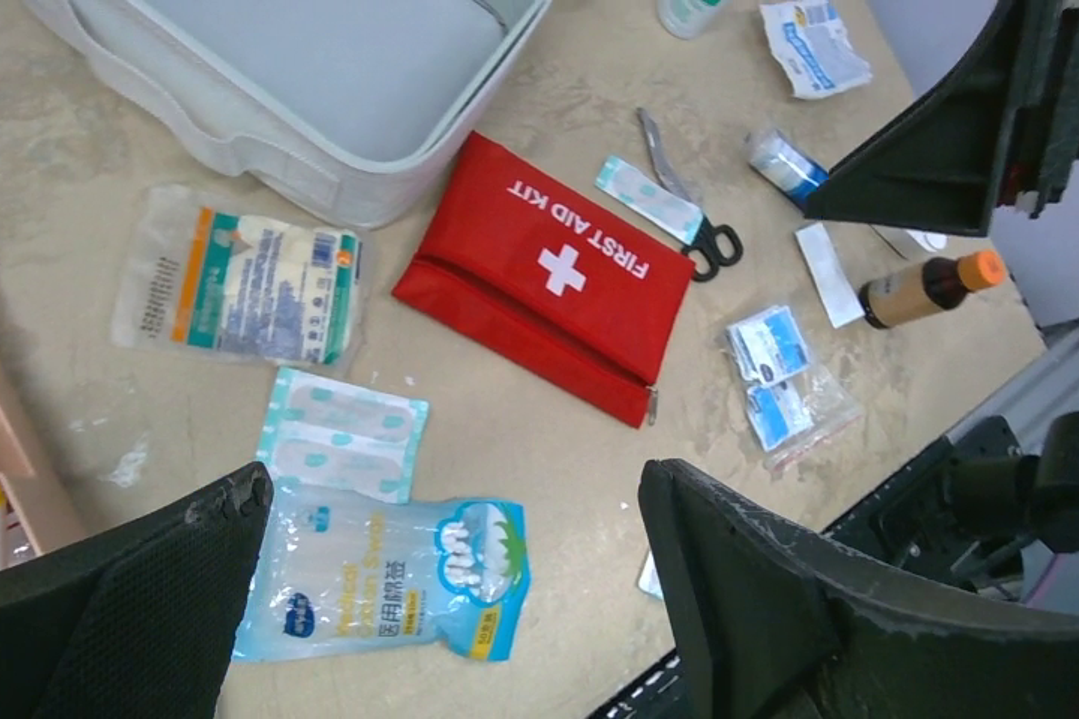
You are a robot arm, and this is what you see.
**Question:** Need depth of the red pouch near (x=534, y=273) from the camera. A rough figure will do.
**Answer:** I'd say 415 millimeters.

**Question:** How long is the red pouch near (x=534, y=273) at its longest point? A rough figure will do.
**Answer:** Approximately 181 millimeters.

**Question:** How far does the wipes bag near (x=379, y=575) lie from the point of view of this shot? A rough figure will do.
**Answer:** The camera is 347 millimeters from the wipes bag near (x=379, y=575).

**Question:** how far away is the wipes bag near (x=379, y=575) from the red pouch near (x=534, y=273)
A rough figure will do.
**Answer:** About 205 millimeters, straight-line.

